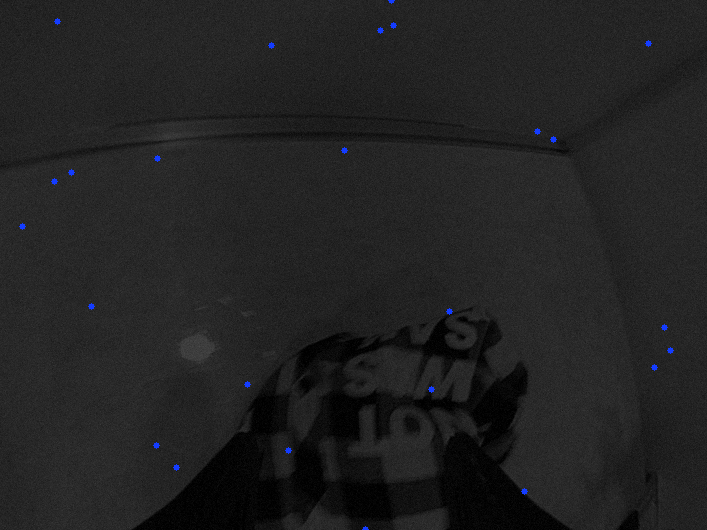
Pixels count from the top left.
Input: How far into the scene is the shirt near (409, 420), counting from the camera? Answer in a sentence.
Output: The camera is separated from the shirt near (409, 420) by 25.8 centimetres.
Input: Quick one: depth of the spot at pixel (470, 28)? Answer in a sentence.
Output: Seen from the camera, the spot at pixel (470, 28) lies at a depth of 31.6 centimetres.
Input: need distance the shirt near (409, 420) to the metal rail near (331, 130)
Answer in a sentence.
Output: The estimated distance from the metal rail near (331, 130) to the shirt near (409, 420) is 30.9 centimetres.
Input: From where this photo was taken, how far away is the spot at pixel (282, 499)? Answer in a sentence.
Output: In this image, the depth of the spot at pixel (282, 499) is roughly 24.1 centimetres.
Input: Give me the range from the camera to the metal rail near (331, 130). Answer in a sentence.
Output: The distance from the camera to the metal rail near (331, 130) is 40.6 centimetres.
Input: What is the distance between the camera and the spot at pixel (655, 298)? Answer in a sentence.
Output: The spot at pixel (655, 298) appears at a camera distance of 53.9 centimetres.
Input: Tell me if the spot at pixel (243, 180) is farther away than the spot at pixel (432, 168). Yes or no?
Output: no
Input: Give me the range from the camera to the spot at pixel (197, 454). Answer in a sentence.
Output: The spot at pixel (197, 454) sits 26.2 centimetres from the camera.
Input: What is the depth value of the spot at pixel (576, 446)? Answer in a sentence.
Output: From the lens, the spot at pixel (576, 446) is about 43.5 centimetres away.
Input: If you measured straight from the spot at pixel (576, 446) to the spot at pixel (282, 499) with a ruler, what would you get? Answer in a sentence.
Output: The spot at pixel (576, 446) and the spot at pixel (282, 499) are 43.7 centimetres apart.
